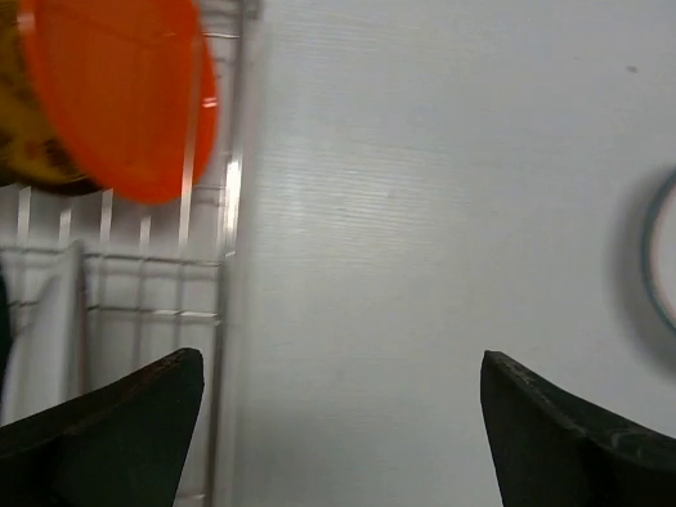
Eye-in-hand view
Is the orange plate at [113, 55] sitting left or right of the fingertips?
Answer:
Left
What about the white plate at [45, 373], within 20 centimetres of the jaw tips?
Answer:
Yes
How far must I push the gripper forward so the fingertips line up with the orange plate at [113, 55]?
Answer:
0.209 metres
